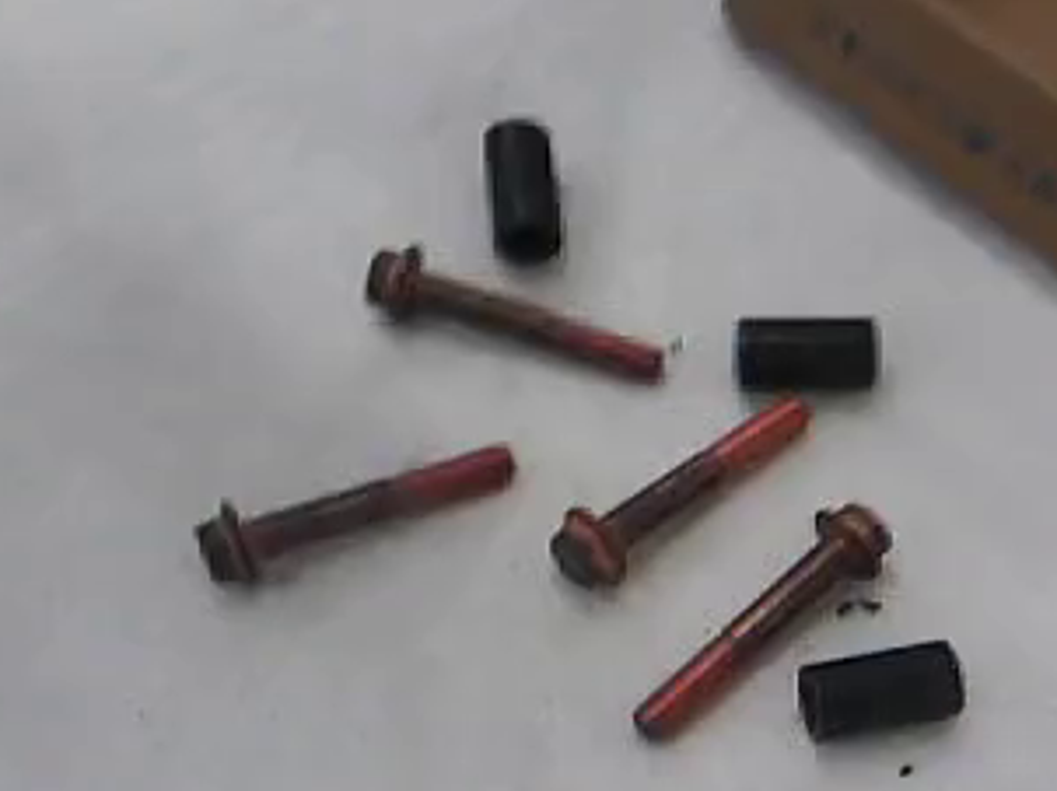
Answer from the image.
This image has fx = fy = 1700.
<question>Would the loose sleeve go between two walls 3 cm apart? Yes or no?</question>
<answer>yes</answer>
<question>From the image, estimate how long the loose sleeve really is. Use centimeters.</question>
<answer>My estimate is 4 cm.</answer>
